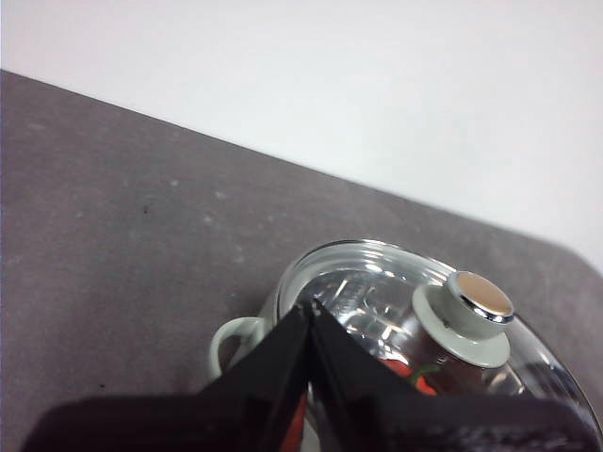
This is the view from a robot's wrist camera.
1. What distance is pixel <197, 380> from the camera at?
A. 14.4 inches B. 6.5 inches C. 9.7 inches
A. 14.4 inches
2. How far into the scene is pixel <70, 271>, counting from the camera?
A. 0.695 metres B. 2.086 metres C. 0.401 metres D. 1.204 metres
C. 0.401 metres
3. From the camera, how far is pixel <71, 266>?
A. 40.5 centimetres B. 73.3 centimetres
A. 40.5 centimetres
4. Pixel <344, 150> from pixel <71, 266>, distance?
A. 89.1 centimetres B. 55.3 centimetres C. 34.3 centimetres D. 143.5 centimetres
B. 55.3 centimetres
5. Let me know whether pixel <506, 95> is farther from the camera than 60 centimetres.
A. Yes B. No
A. Yes
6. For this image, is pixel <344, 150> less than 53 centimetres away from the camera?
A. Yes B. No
B. No
